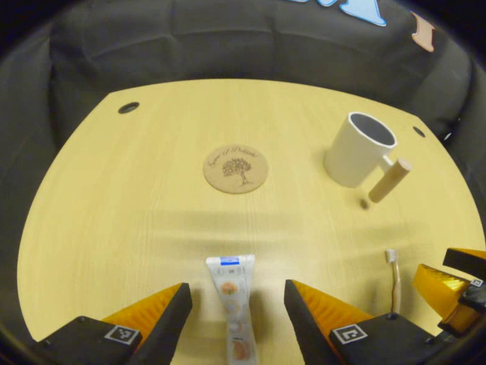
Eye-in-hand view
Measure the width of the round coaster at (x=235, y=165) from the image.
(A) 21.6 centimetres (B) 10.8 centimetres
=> B
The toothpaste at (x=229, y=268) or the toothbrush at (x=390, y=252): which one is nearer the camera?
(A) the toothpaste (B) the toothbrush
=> A
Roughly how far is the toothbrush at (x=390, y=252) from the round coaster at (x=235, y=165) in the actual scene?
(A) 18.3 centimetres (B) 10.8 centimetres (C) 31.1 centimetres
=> C
